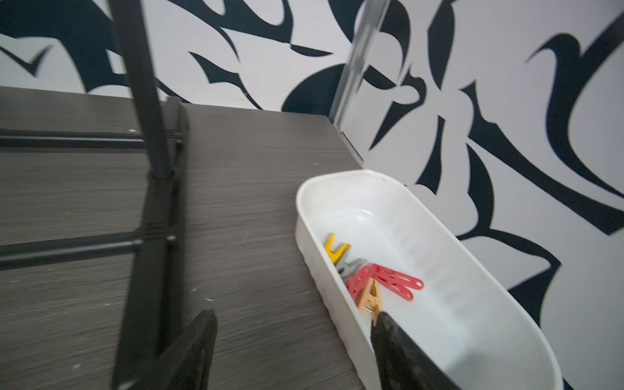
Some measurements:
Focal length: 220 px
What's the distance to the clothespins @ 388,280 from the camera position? 25.3 centimeters
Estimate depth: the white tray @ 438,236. 26.8 centimeters
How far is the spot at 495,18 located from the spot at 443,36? 6.9 centimeters
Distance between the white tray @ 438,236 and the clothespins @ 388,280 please 8.3 centimeters
